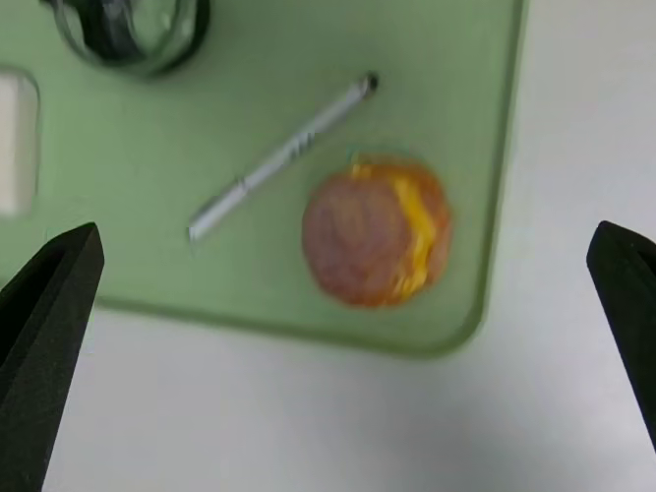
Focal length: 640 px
**Compare the depth of point column 191, row 375 and point column 619, row 95; which is closer to the camera?**
That's point column 619, row 95.

**Tell me the distance between the camera and point column 557, row 75.**
Its depth is about 33.4 cm.

**how far is it point column 97, row 0 to point column 118, row 381**
They're about 22.9 cm apart.

**What distance is point column 140, row 178 from the camera at?**
Its depth is about 38.7 cm.

**How far is point column 118, row 381 from me, looking through this camera?**
Roughly 40.4 cm.

**Measure the straight-line distance from point column 619, row 95 to point column 557, row 75.**
Around 3.1 cm.

**is point column 252, row 342 further away than 61 cm from cam**
Nope

**Depth estimate for point column 97, row 0, please.**
Its depth is about 34.3 cm.

